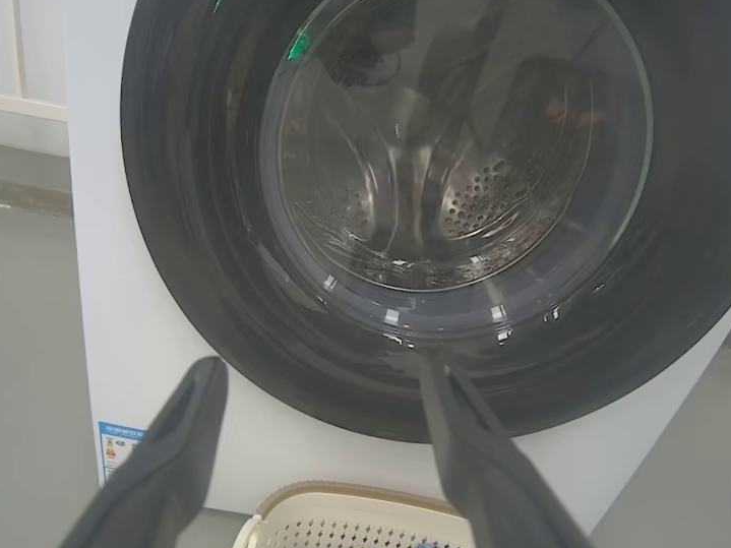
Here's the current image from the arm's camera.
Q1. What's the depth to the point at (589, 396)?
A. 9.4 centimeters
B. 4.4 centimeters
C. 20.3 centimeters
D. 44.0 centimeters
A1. D.

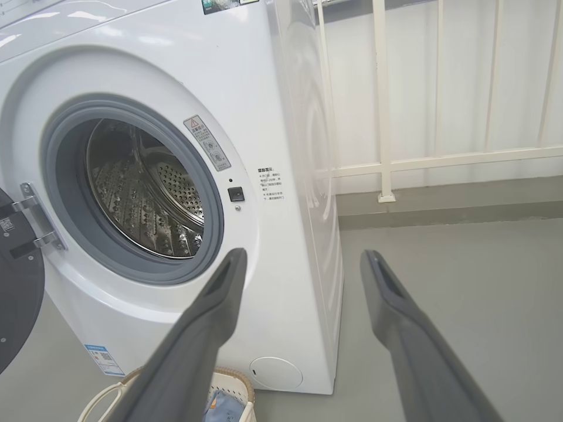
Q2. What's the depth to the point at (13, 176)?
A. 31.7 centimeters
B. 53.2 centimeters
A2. B.

